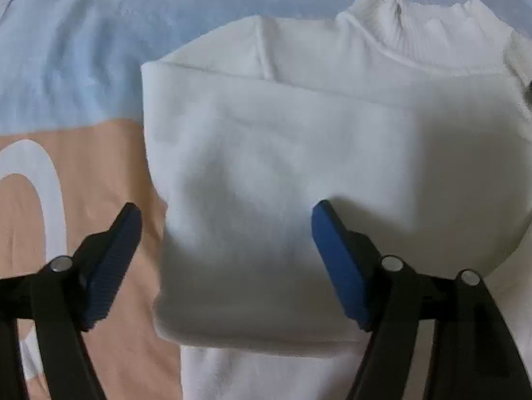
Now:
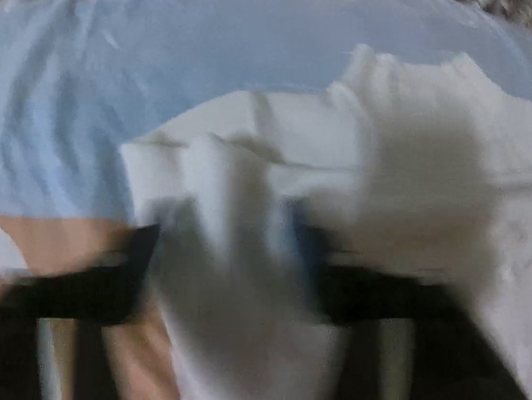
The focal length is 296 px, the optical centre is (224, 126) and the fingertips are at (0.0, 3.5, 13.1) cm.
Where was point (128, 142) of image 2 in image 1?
[150, 62]
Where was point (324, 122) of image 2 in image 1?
[330, 43]
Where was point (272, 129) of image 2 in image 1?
[281, 49]
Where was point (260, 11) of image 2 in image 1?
out of view
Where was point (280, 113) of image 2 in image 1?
[289, 37]
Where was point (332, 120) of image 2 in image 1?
[337, 40]
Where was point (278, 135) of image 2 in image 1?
[287, 54]
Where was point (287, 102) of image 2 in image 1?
[296, 27]
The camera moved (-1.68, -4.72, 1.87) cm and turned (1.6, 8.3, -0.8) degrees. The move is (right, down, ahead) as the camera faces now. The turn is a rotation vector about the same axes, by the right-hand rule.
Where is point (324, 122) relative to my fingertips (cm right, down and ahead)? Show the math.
Same point in image 1: (330, 43)
Lens distortion: too large to triangulate
Depth ≈ 16.8 cm
Right of the camera ≈ 5.9 cm
Down from the camera ≈ -0.2 cm
Offset = (right, down, depth) - fingertips = (5.9, -0.2, 16.8) - (0.0, 3.5, 13.1) = (5.9, -3.7, 3.7) cm
If I closed now, would that point be between the fingertips? no
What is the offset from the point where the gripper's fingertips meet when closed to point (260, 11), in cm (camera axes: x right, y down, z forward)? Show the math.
Same point in image 1: out of view, so can't triangulate
Depth ≈ 23.3 cm
Right of the camera ≈ 3.0 cm
Down from the camera ≈ -9.5 cm
Offset = (right, down, depth) - fingertips = (3.0, -9.5, 23.3) - (0.0, 3.5, 13.1) = (3.0, -13.0, 10.2) cm
If I closed now, would that point be between the fingertips? no
